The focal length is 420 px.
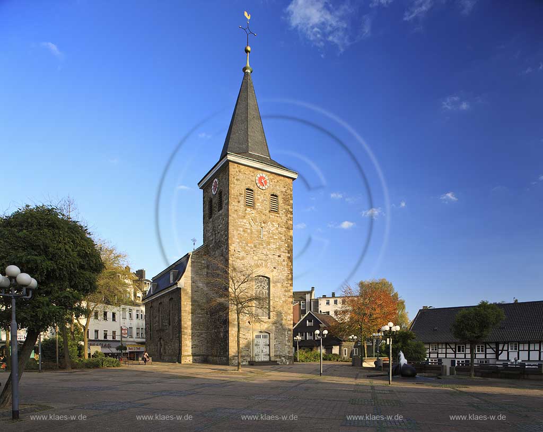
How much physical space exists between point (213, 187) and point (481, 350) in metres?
31.6

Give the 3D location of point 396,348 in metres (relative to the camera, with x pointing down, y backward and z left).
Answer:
(11.37, -36.22, -10.69)

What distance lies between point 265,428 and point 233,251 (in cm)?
2824

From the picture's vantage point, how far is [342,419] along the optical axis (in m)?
12.0

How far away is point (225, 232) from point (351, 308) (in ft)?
82.5

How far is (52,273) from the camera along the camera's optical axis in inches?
569

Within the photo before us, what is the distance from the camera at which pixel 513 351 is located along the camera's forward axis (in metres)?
40.1

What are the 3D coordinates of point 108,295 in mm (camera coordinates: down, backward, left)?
(6870, -36656, 14084)

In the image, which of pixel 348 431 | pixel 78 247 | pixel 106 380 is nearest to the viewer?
pixel 348 431

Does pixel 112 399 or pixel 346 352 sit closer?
pixel 112 399

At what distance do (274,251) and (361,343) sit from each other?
13681 mm

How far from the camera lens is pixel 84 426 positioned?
10820 millimetres

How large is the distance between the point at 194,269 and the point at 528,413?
1342 inches

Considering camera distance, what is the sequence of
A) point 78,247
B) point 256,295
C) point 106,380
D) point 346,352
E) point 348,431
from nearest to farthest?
point 348,431 → point 78,247 → point 106,380 → point 256,295 → point 346,352

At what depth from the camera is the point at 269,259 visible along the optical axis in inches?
1594

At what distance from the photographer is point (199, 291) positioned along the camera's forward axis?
143ft

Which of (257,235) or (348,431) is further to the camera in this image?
(257,235)

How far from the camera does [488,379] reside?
90.3 feet

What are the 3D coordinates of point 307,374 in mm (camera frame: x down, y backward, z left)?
(10934, -29219, -2509)

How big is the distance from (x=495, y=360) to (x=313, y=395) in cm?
3152

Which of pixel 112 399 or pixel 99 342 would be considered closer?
pixel 112 399

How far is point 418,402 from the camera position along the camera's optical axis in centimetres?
1580

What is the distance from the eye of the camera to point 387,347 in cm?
4088
